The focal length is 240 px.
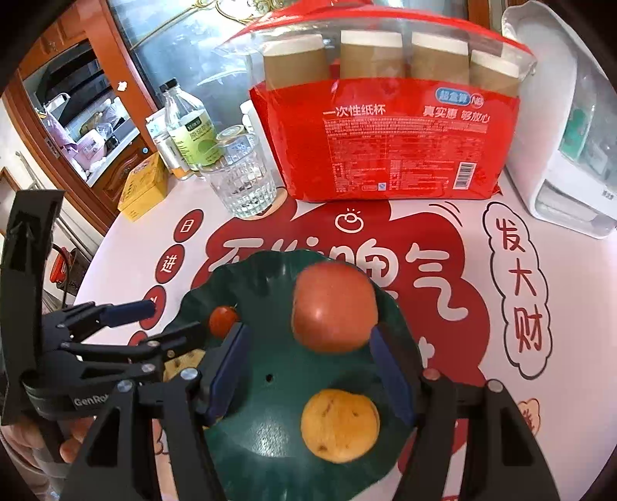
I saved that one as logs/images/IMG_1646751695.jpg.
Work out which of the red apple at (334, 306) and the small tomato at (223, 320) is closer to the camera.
The red apple sits closer.
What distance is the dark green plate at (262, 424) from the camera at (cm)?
Estimated at 16.3 cm.
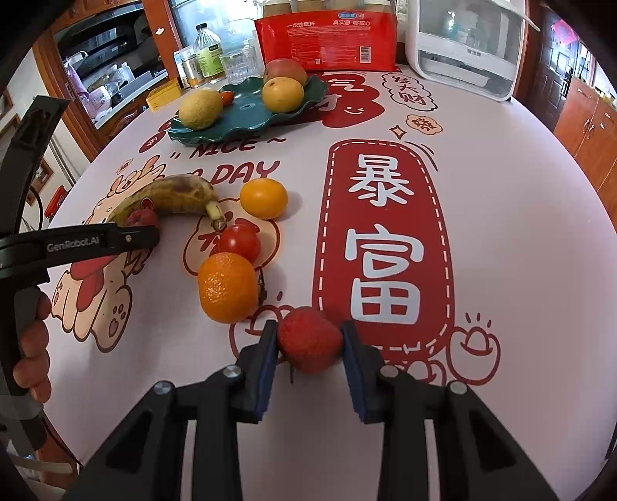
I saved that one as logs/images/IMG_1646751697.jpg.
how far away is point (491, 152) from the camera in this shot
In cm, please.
Roughly 20.3 cm.
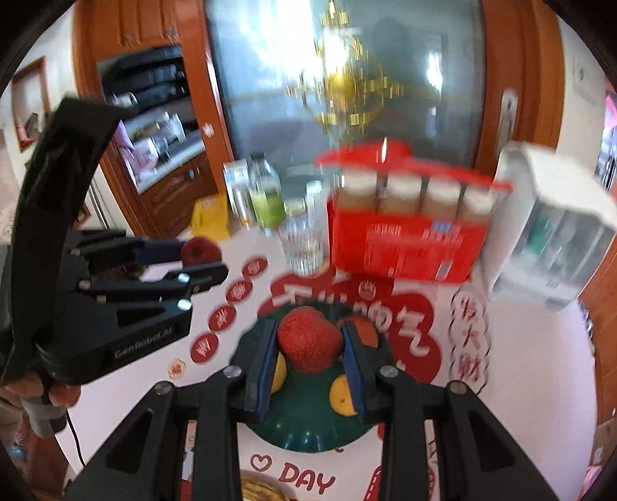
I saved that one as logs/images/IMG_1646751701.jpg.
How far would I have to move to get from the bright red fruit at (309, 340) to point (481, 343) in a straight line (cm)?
Approximately 38.0 cm.
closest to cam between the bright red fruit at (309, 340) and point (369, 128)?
The nearer one is the bright red fruit at (309, 340).
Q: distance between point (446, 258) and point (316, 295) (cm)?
Looks like 24.4 cm.
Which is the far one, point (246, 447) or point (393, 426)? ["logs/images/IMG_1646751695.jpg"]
Point (246, 447) is further.
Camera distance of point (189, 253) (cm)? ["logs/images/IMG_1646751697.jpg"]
Roughly 17.0 cm from the viewpoint.
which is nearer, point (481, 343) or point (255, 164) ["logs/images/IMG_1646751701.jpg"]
That would be point (481, 343).
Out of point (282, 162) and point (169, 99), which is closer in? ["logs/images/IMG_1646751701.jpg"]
The nearer one is point (282, 162).
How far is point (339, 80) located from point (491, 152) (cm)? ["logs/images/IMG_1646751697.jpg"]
I get 29.5 cm.
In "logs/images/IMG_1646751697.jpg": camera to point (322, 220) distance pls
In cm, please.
Roughly 17.0 cm from the viewpoint.
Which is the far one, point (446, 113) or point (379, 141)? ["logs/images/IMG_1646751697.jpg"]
It would be point (446, 113).
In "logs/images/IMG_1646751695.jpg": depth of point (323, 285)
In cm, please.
That's 15.6 cm.
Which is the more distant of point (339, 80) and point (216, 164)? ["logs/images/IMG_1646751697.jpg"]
Point (339, 80) is the farther one.
